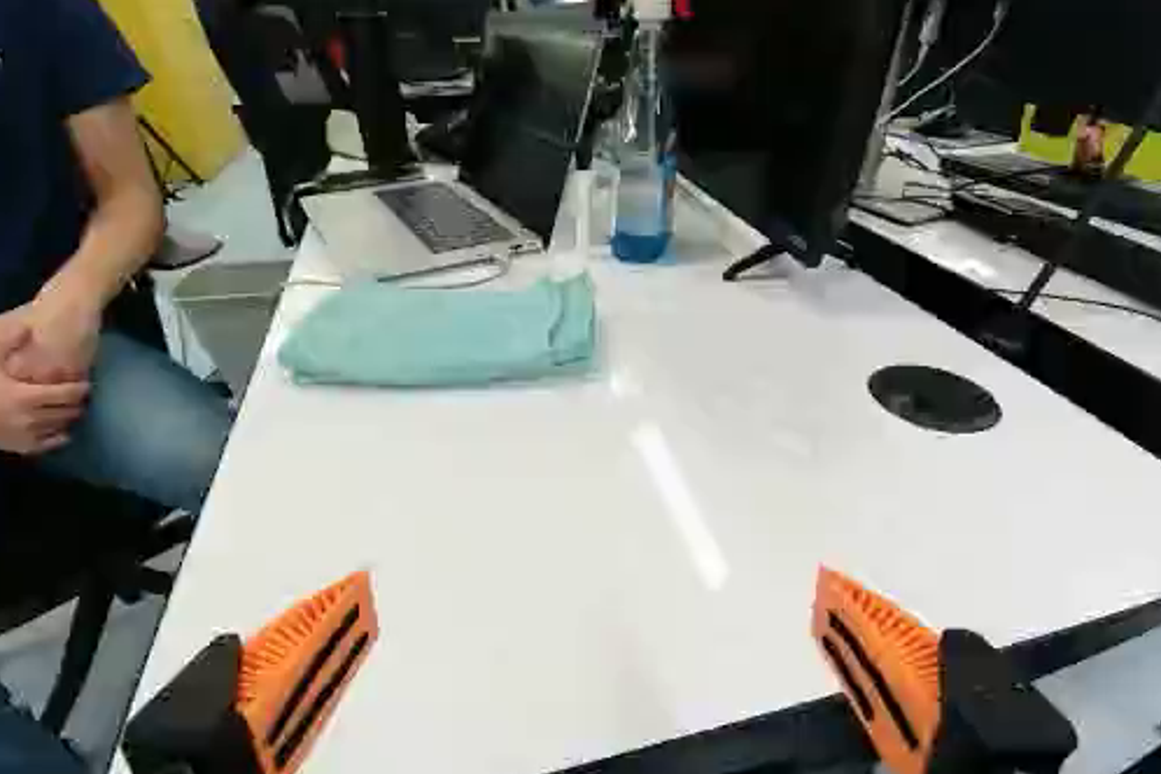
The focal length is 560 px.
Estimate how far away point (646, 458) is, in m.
0.350
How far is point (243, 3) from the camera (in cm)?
116.3
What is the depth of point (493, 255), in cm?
60.1
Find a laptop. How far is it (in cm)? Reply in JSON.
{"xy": [495, 213], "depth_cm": 70.0}
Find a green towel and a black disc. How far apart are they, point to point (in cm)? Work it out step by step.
Green towel: pixel (381, 334), depth ≈ 44.2 cm
Black disc: pixel (933, 399), depth ≈ 40.4 cm
Gap across the image ≈ 42.0 cm
Depth gap = 44.2 − 40.4 = 3.8 cm
Total distance = √(gap across the image² + depth gap²) = √(42.0² + 3.8²) = 42.2 cm
